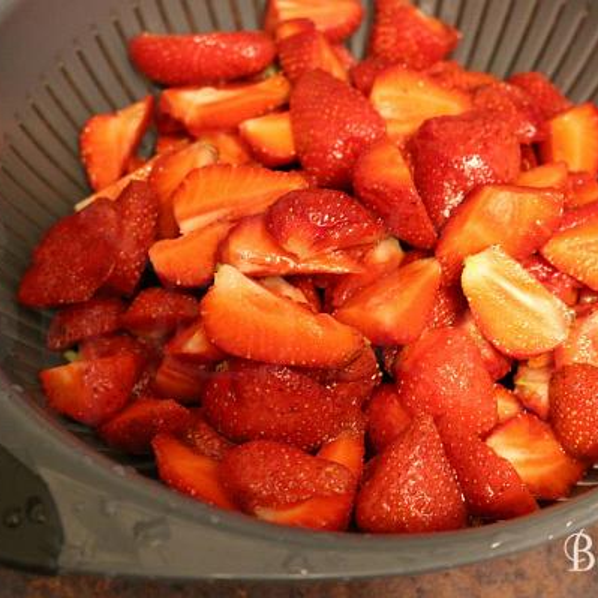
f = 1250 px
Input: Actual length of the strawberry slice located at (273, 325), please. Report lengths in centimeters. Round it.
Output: approx. 4 centimeters
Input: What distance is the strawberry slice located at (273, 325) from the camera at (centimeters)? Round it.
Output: approx. 31 centimeters
